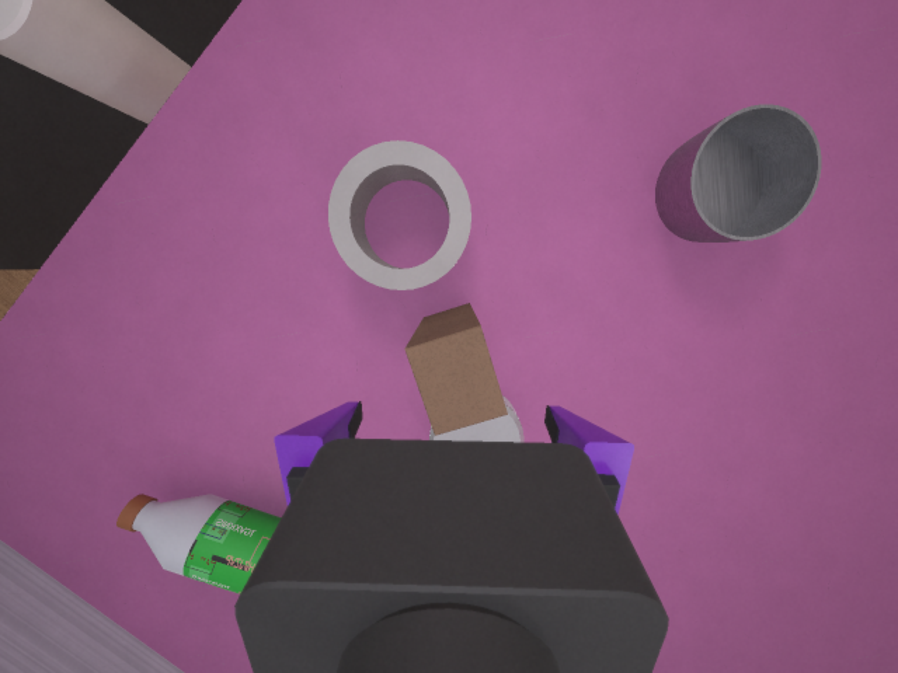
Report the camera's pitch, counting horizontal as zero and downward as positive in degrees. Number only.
79

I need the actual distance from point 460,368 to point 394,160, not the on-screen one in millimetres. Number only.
167

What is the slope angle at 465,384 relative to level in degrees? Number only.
0

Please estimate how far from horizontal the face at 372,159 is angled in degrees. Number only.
0

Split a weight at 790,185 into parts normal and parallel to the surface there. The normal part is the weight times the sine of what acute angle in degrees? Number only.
1

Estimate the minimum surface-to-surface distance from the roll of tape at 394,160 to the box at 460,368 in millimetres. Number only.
28

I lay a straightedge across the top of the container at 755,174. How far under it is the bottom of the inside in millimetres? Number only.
45

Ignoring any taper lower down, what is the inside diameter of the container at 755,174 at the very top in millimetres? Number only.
88

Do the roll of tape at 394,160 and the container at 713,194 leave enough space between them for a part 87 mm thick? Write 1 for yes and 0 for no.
1

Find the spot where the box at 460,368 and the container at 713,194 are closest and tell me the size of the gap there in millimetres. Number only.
180

